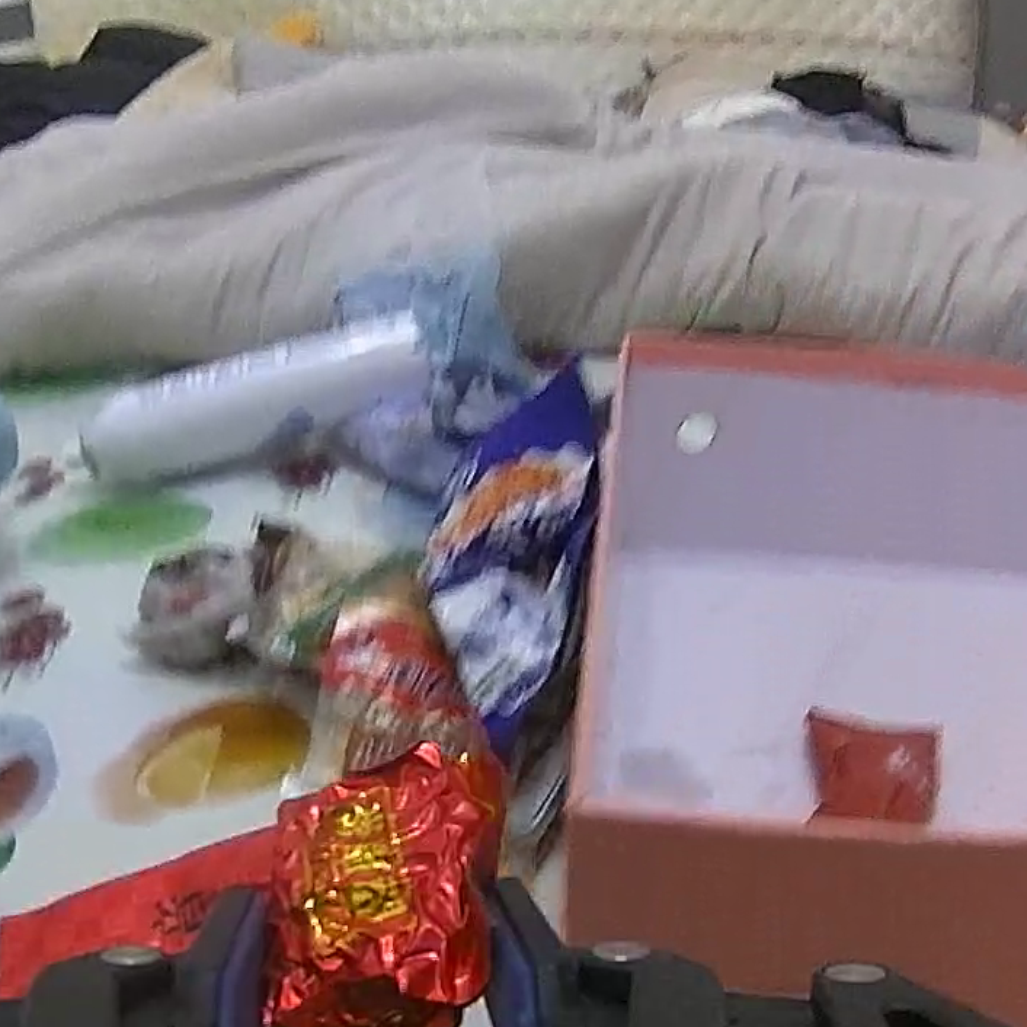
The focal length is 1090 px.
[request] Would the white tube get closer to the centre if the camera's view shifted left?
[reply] yes
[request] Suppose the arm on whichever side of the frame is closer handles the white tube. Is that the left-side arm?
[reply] yes
